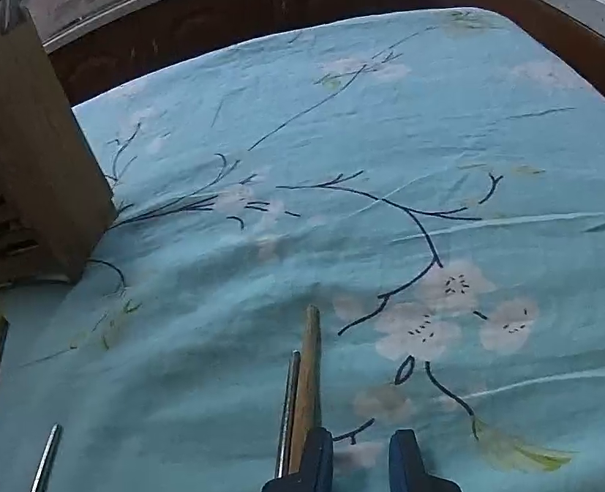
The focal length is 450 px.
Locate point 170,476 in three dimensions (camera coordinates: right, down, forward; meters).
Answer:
(-0.045, 0.073, 0.129)

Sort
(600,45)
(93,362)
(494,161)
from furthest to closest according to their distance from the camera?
(600,45), (494,161), (93,362)

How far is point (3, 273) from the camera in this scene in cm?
23.4

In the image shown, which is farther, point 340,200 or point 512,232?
point 340,200

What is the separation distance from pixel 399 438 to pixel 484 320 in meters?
0.06

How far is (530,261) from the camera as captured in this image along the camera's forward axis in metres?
0.15

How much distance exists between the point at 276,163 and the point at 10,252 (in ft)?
0.52

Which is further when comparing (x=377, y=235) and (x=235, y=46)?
(x=235, y=46)

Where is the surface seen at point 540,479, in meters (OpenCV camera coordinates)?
(0.063, 0.061, 0.096)

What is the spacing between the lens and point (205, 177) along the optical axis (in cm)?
25.7

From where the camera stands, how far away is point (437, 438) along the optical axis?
0.12 meters

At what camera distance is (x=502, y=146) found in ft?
0.69

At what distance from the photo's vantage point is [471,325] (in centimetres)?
14.0

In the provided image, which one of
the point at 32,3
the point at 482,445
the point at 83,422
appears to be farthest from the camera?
the point at 32,3

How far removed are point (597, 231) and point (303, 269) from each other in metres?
0.12

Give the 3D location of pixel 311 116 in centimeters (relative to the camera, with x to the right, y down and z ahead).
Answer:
(0.4, -8.3, 27.9)

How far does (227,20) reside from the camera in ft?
3.49

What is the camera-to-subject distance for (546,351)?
125 millimetres

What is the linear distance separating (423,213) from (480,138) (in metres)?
0.07

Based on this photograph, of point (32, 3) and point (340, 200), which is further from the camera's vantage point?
point (32, 3)

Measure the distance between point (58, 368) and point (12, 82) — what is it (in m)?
0.14

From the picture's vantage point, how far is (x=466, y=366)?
0.13 m

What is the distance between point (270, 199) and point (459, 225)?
0.09 m
